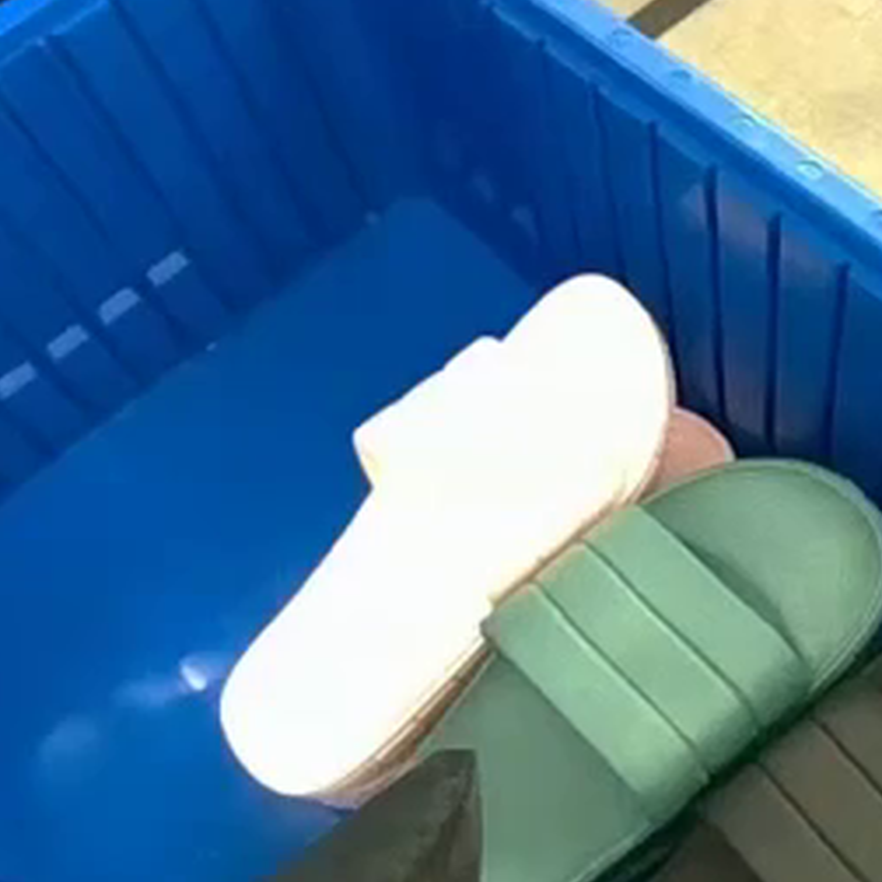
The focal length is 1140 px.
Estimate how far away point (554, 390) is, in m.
0.449
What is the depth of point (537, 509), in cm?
43.5
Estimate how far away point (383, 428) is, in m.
0.459
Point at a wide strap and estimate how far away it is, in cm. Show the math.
Location: (656, 659)
Endpoints: (561, 561), (742, 751)
Apparent size = sqrt((742 - 561)^2 + (751 - 561)^2) = 262 px
Physical size ≈ 9.3 cm
Distance = focal length * physical size / apparent size = 1140 * 9.3 / 262 = 40.5 cm
